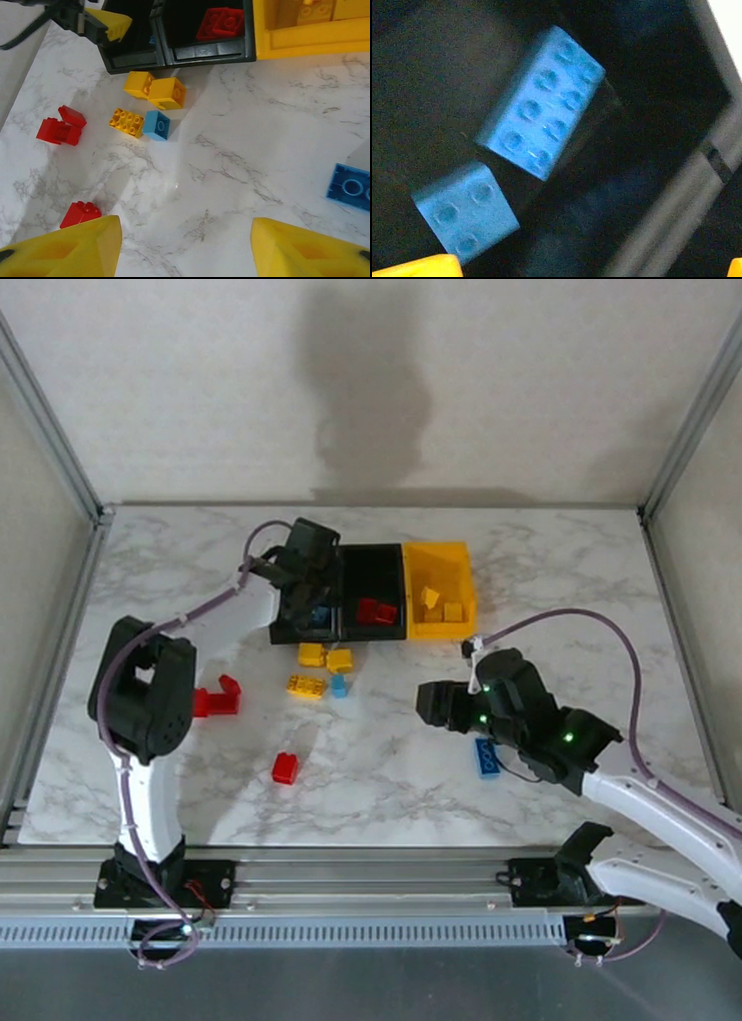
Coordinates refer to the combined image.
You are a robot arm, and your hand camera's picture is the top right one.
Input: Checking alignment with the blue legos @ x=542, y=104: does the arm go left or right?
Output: left
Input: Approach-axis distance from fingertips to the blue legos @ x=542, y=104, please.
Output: approximately 0.081 m
